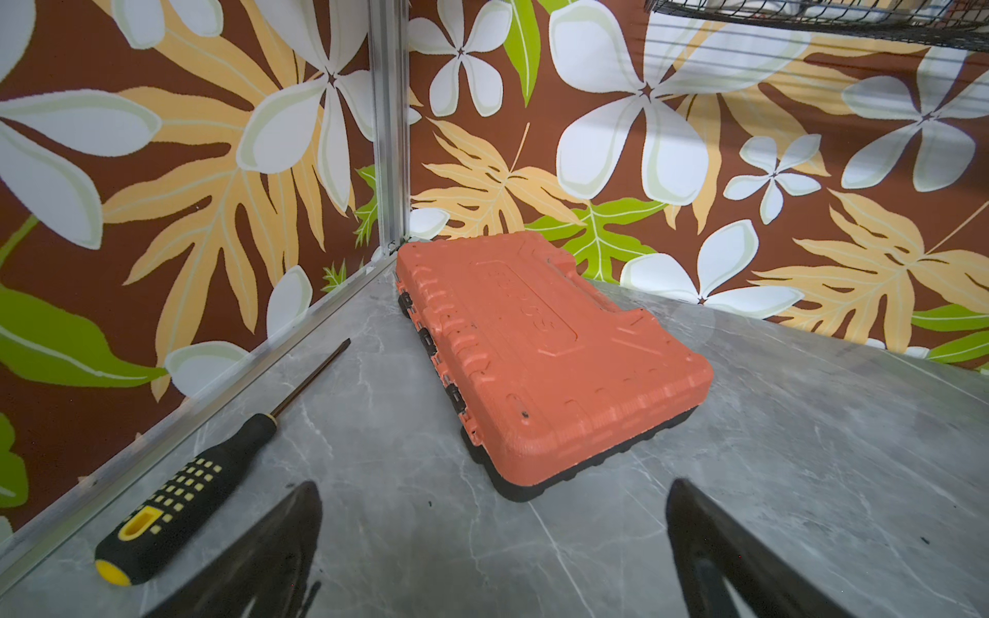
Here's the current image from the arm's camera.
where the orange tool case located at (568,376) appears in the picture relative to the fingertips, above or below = above
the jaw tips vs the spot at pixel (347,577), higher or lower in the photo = higher
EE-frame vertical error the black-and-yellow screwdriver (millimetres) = down by 81
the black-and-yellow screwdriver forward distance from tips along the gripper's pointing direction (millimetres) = 40
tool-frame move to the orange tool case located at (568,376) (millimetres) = right by 53, down by 63, forward by 133
